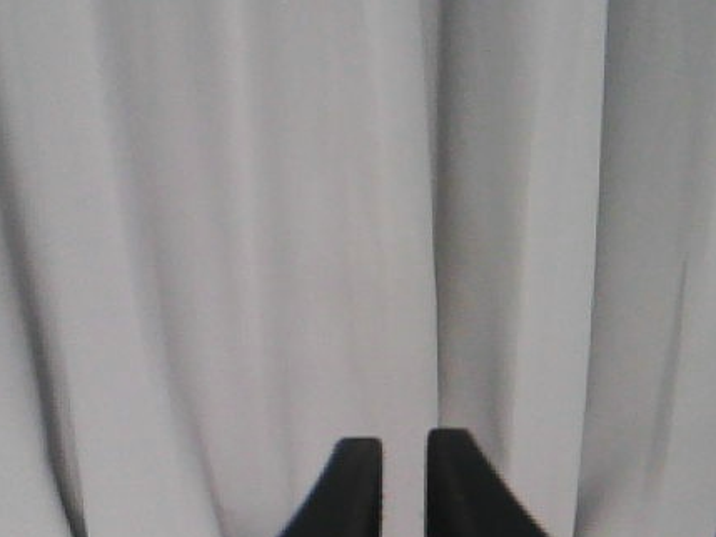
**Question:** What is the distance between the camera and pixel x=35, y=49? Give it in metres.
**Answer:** It's about 0.484 m away.

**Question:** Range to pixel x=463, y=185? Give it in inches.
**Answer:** About 21.2 in.

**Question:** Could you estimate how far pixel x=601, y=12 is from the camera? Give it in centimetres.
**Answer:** 46.1 cm or so.

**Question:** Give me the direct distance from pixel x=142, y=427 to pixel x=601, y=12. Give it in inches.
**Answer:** Approximately 16.2 in.

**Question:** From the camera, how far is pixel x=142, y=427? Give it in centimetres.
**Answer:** It's about 59.6 cm away.

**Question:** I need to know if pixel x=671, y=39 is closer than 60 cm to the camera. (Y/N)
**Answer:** Y

